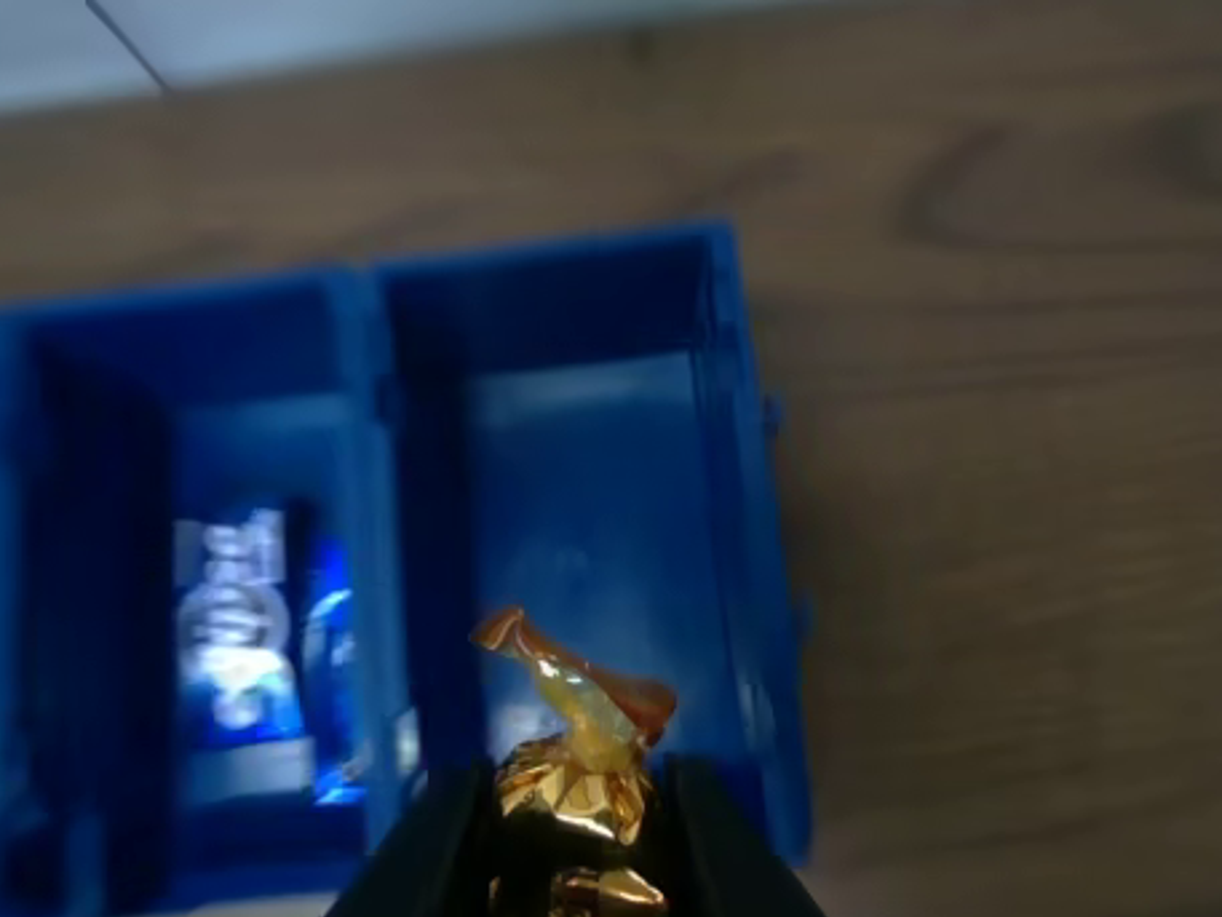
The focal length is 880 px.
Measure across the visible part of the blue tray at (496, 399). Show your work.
Physical span ≈ 17.3 cm
Edges: (224, 284), (278, 891)
Apparent span = √((278 − 224)² + (891 − 284)²) = 609 px
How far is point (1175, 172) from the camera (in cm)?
31.6
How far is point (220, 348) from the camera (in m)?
0.265
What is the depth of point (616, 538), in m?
0.295
